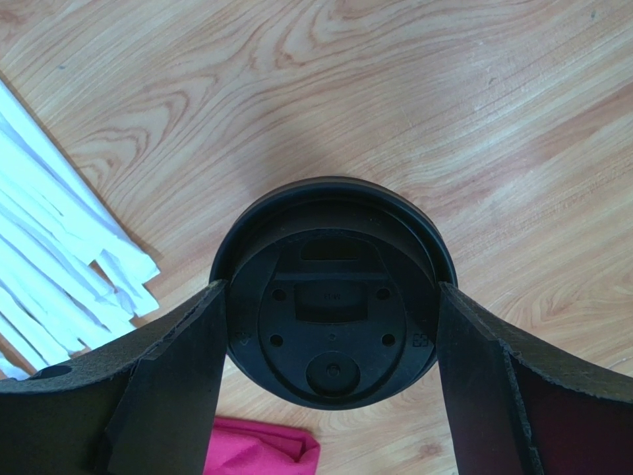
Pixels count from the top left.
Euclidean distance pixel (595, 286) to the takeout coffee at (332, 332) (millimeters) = 185
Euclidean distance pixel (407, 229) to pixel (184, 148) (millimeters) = 141
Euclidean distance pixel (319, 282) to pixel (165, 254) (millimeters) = 142
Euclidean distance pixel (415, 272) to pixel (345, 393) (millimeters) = 53
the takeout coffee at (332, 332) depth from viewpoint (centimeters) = 14.3
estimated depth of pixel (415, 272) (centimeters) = 13.3
